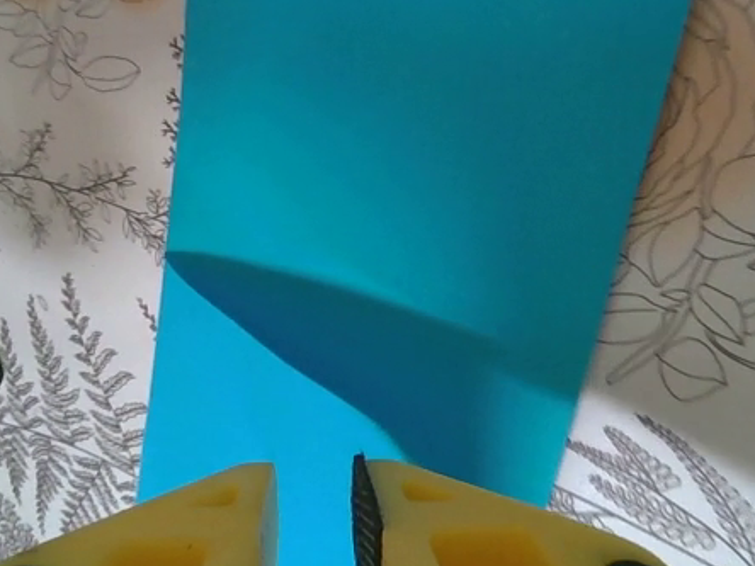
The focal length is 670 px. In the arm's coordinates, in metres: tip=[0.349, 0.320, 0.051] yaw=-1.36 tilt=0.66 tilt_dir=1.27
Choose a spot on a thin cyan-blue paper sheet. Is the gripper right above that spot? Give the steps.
Thin cyan-blue paper sheet: pixel (432, 24)
Where the gripper would land: (430, 403)
Offset right in the picture ≈ 0.001 m
Offset up in the picture ≈ 0.068 m
Picture right, in the arm's axes = (cos(yaw), sin(yaw)) = (cos(-1.36), sin(-1.36)) = (0.209, -0.978)
Picture up, in the arm's axes = (-sin(yaw), cos(yaw)) = (0.978, 0.209)
Move = offset right · picture right + offset up · picture up = 0.001 · (0.209, -0.978) + 0.068 · (0.978, 0.209) = (0.067, 0.013) m
Goal = tip + move = (0.349, 0.320) + (0.067, 0.013) = (0.416, 0.333) m
Distance to move = √(0.067² + 0.013²) = 0.068 m
Lined up (within 0.02 m)? 0.068 ≥ 0.02, so no
